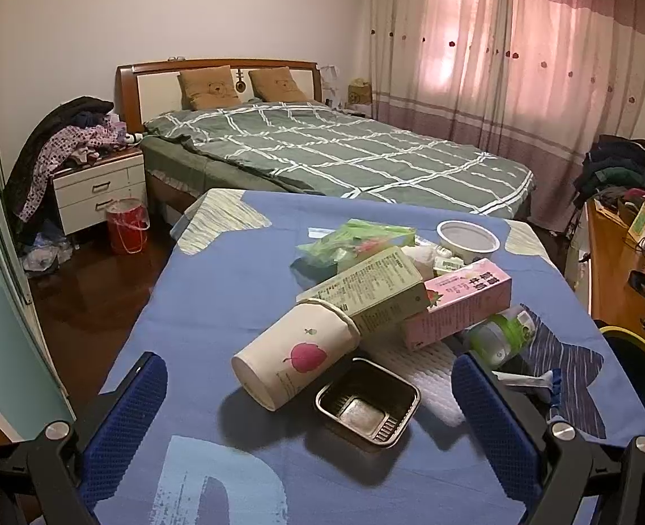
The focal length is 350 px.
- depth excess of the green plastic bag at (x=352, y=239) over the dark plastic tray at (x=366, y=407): 0.15 m.
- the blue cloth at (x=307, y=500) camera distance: 0.21 m.
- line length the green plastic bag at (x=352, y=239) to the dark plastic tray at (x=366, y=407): 0.21 m.
